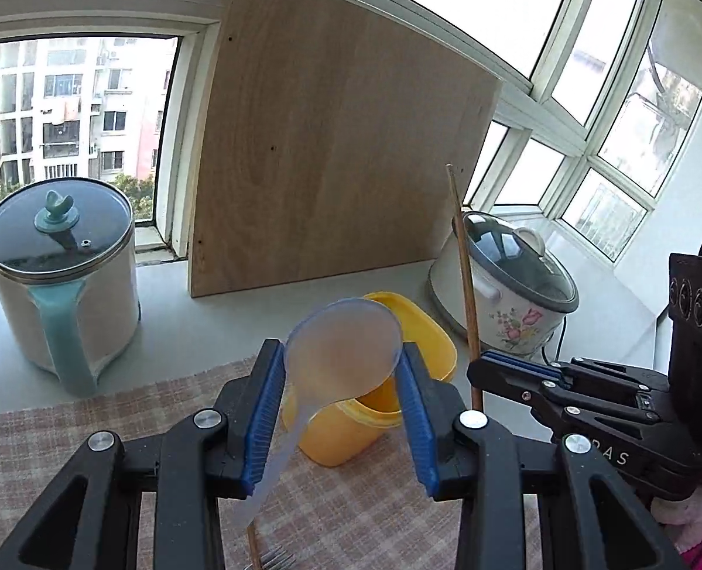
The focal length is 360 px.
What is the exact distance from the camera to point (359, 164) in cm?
50.3

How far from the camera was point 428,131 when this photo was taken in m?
0.549

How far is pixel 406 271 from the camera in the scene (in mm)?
704

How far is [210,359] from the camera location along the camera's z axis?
396 millimetres

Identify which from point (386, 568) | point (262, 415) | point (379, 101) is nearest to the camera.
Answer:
point (262, 415)

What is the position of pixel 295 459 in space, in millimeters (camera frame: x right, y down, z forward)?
(-55, 182, 341)

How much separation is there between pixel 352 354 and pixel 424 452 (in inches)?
1.82

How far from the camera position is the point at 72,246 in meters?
0.244

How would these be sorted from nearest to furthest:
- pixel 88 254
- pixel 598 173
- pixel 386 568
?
1. pixel 88 254
2. pixel 386 568
3. pixel 598 173

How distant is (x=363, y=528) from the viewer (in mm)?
303

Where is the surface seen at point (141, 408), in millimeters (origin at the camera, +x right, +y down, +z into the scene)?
(-212, 130, 309)

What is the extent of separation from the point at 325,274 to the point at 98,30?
19.39 inches

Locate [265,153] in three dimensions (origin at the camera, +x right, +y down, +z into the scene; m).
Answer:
(-0.102, -0.158, 0.404)

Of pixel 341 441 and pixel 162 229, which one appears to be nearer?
pixel 341 441

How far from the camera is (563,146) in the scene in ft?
3.781

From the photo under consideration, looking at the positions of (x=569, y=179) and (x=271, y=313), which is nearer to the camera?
(x=271, y=313)

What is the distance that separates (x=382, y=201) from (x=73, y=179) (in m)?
0.456

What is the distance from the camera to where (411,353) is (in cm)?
11.4

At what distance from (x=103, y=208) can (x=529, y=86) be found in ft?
3.457

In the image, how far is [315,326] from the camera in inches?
4.58

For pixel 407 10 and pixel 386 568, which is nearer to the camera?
pixel 386 568

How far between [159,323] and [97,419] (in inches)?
6.07

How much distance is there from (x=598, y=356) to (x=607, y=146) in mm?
1156
